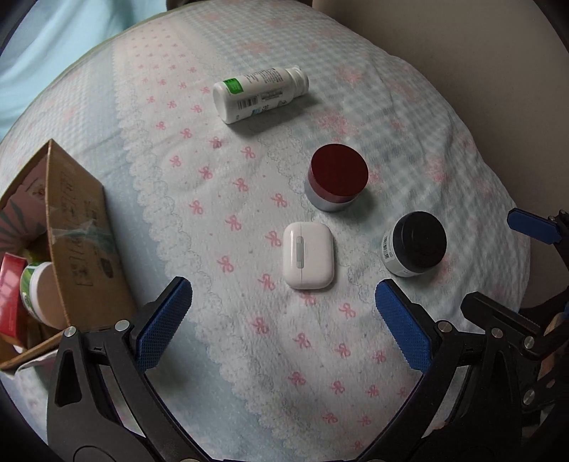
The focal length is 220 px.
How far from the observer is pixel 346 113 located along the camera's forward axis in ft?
0.80

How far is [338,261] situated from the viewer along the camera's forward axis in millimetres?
193

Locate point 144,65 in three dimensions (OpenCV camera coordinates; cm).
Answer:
(-24.1, -26.3, 25.1)

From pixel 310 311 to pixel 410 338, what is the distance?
0.12 m

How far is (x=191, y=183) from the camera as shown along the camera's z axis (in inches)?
8.02

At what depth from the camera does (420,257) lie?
15.1 cm

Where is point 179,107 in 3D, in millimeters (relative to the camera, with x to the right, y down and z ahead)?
(-132, -140, 228)

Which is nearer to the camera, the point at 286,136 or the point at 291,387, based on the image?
the point at 291,387

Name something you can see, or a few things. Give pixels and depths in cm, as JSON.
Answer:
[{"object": "bed", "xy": [408, 117], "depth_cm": 25.3}]

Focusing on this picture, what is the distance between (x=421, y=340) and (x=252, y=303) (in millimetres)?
142

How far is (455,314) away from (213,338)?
0.25m

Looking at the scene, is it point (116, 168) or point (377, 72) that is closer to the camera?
point (116, 168)

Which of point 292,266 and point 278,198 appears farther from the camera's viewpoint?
point 278,198

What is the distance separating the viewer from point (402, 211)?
0.21 metres

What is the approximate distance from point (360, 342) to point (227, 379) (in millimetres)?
124

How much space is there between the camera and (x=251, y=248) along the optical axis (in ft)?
0.63

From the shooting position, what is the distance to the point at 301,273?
17.3cm

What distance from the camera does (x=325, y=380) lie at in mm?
154
